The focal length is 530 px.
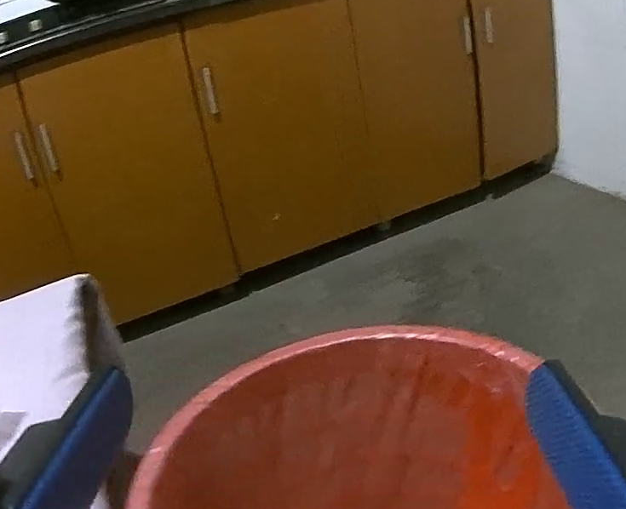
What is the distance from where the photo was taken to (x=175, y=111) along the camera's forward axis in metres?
1.108

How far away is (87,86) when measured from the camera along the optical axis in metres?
1.003

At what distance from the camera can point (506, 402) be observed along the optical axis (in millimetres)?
334

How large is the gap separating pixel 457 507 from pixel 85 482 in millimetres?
385

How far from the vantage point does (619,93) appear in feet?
4.358

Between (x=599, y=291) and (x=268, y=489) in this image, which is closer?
(x=268, y=489)

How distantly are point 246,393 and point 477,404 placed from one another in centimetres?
16.6

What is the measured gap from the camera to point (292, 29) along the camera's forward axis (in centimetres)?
114.2

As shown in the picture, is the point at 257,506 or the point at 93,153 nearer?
the point at 257,506

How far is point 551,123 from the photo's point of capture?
160.0 centimetres

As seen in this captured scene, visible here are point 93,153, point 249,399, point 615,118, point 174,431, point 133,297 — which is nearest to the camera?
point 174,431

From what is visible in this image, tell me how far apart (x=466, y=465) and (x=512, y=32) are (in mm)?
1397

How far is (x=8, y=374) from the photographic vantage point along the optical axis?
1.272 feet

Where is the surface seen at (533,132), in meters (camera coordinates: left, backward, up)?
(-0.725, -1.579, 0.398)

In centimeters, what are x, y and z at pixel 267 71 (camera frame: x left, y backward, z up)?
(10.7, -116.2, 42.4)

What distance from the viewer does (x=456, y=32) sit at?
52.01 inches

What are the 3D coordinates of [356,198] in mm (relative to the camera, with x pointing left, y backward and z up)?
(-116, -1396, 150)

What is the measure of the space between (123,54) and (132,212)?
0.361 m

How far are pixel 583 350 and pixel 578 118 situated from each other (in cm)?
91.6

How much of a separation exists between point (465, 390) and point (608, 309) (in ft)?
2.889

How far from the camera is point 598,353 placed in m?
0.935

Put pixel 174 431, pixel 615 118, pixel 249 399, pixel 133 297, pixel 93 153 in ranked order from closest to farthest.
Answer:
pixel 174 431, pixel 249 399, pixel 93 153, pixel 133 297, pixel 615 118

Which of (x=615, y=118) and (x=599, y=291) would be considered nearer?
(x=599, y=291)
